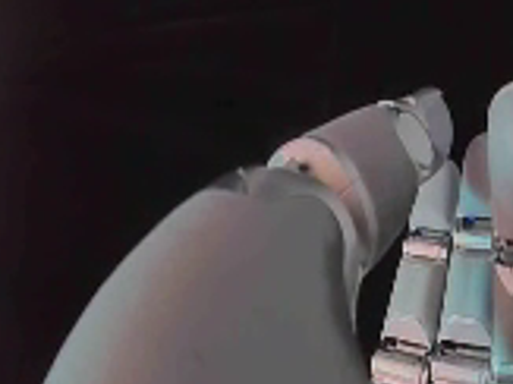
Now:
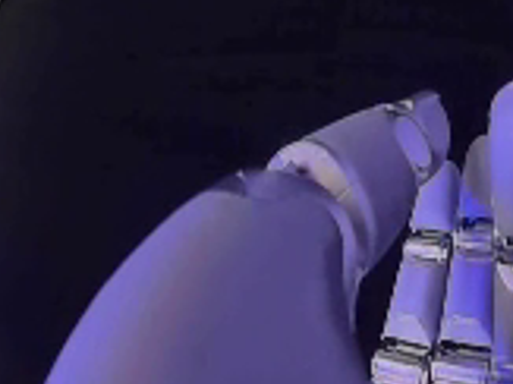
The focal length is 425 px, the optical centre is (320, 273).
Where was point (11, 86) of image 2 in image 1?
[4, 66]
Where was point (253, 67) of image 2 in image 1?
[247, 24]
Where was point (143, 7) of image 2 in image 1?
out of view
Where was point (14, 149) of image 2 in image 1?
[11, 127]
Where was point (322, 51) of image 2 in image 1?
[315, 4]
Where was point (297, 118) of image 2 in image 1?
[294, 69]
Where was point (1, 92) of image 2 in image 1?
out of view
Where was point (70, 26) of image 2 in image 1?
[61, 1]
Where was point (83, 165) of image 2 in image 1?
[82, 135]
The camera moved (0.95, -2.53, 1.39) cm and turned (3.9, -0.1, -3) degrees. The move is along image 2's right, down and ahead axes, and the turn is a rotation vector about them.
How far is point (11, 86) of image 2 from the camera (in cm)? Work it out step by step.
Same point in image 1: (4, 66)
Lens distortion: too large to triangulate
Depth ~ 103.0 cm
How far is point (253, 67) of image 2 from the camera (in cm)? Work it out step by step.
Same point in image 1: (247, 24)
Lens distortion: too large to triangulate
Depth ~ 86.8 cm
